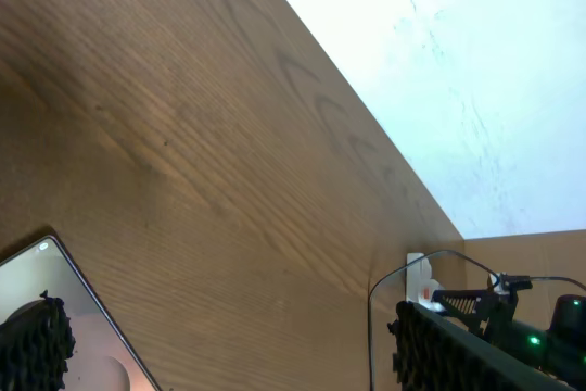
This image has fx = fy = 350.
Query: How far does the camera sit from the phone @ (104, 364), in metres?
Result: 0.245 m
Query: I'm trying to aim at the phone @ (104, 364) — tell me the sideways and up/down shift. (Unit: metres)
Result: left: 0.095 m, down: 0.141 m
